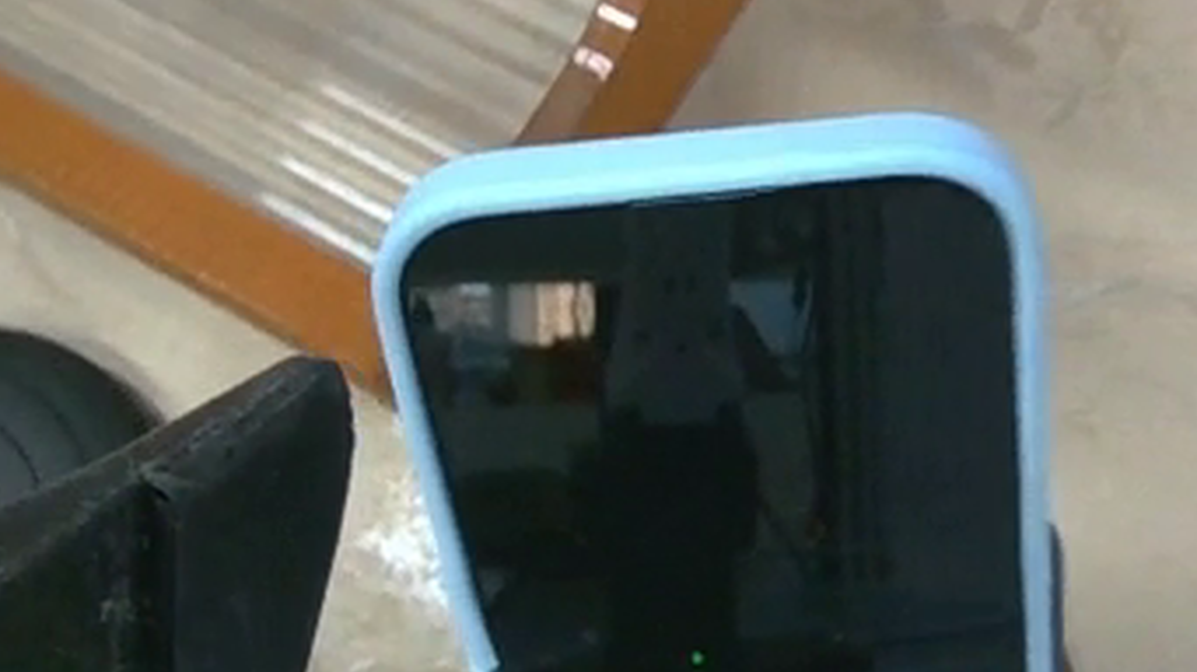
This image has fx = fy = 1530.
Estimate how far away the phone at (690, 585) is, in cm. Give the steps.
Real size ≈ 8.0 cm
Endpoints: (450, 603), (1058, 558)
Size in pixels = sqrt((1058 - 450)^2 + (603 - 558)^2) = 610 px
Distance from the camera = focal length * real size / size in pixels = 1530 * 8.0 / 610 = 20.1 cm
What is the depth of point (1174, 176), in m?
0.355
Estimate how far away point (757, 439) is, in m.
0.181
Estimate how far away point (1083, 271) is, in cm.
34.5
